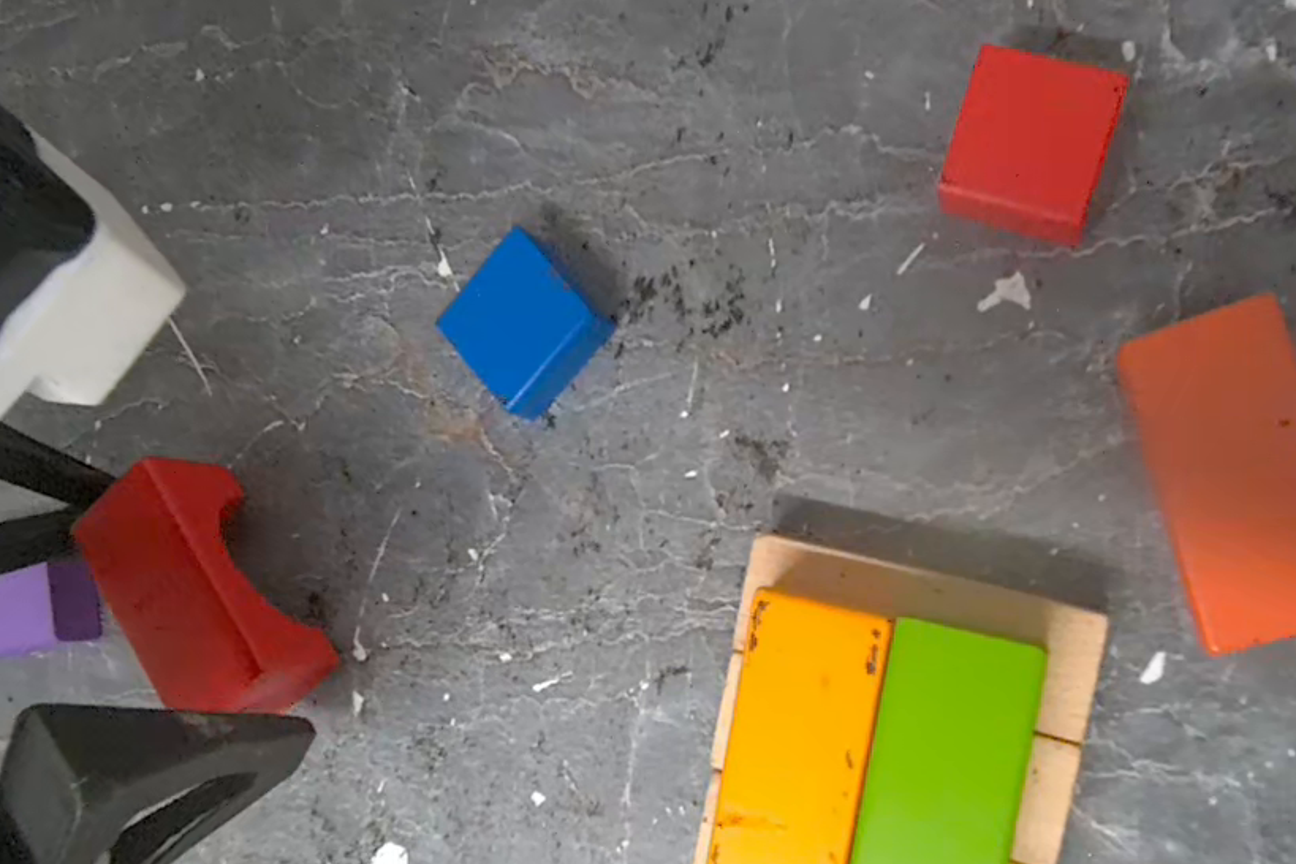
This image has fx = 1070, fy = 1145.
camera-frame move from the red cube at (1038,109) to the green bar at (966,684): 17 millimetres to the left, 107 millimetres down and 10 millimetres back
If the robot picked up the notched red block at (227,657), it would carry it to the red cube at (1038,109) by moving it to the right in the frame.
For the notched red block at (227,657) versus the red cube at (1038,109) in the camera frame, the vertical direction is down.
